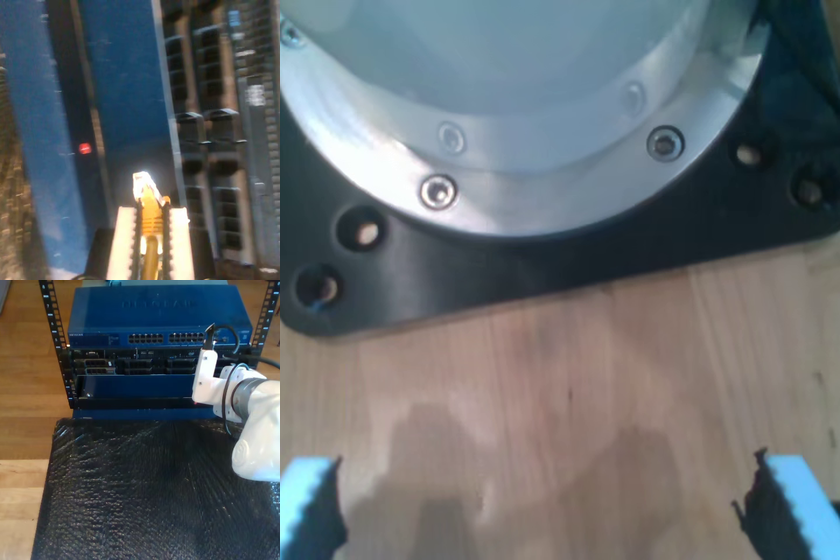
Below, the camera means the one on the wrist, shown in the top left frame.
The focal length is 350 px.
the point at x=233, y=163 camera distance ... 25 cm
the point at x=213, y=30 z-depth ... 23 cm
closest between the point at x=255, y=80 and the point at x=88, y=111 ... The point at x=255, y=80
